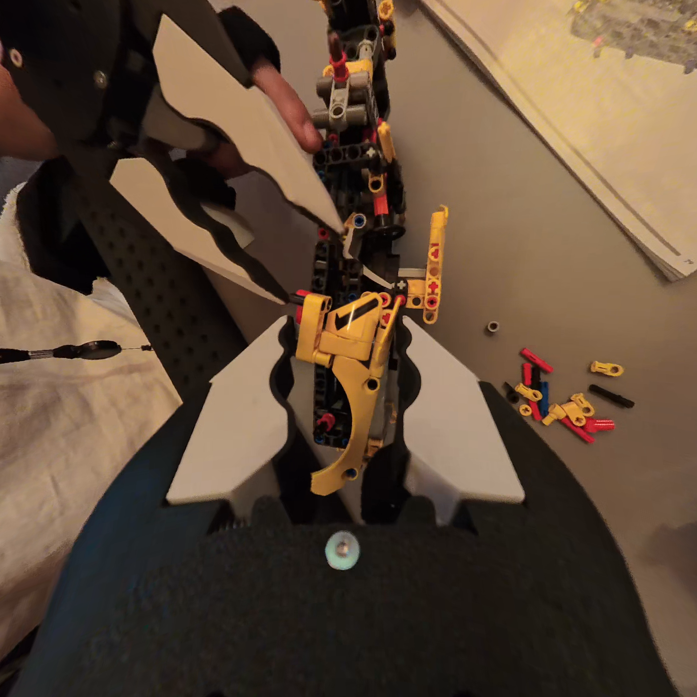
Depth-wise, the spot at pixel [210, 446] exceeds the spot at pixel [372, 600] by 28 mm.
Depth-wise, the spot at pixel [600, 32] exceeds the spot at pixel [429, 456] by 106 mm.
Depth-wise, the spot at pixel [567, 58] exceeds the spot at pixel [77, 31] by 65 mm.
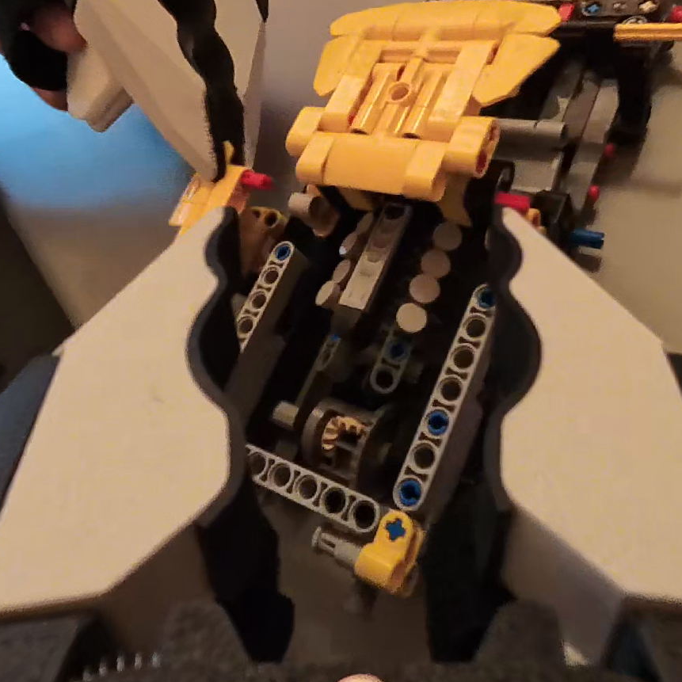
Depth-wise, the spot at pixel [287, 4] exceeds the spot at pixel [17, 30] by 105 mm.
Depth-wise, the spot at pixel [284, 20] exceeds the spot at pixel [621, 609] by 238 mm.
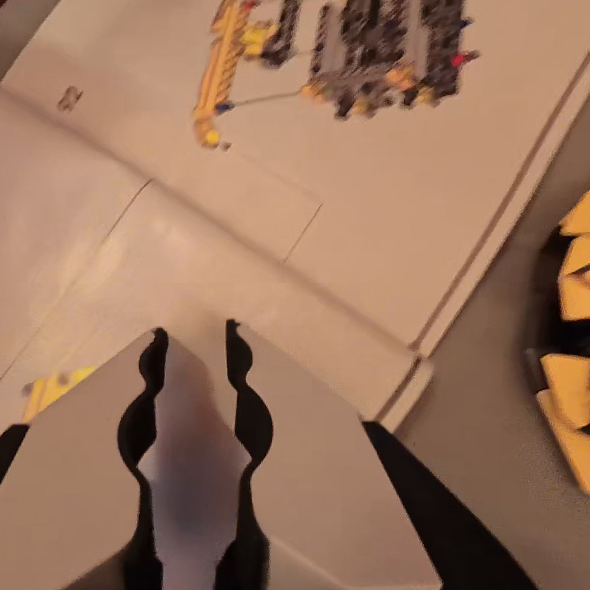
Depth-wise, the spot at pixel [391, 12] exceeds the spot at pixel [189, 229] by 65 mm.
